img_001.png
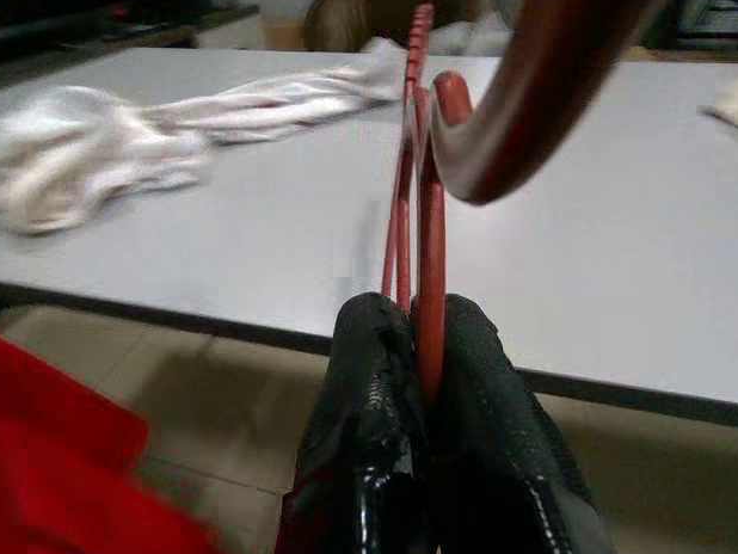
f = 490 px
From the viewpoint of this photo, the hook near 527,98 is 2.0 inches away.
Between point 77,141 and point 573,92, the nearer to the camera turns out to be point 573,92.
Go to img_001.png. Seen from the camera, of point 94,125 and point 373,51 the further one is point 373,51.
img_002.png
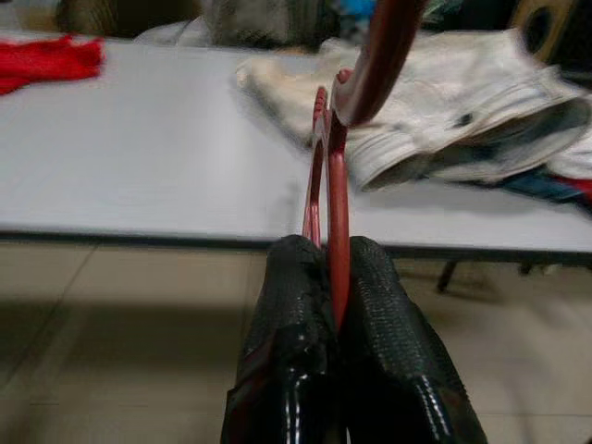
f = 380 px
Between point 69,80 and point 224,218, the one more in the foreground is point 224,218.
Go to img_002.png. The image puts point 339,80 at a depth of 2.8 inches.
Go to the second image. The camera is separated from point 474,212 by 12.1 inches.
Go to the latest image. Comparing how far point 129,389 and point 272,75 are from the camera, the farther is point 129,389.
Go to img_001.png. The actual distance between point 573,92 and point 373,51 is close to 21.0 inches.
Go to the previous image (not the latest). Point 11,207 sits 13.2 inches from the camera.
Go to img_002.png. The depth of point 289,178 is 13.1 inches.
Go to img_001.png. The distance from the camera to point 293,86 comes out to 20.9 inches.
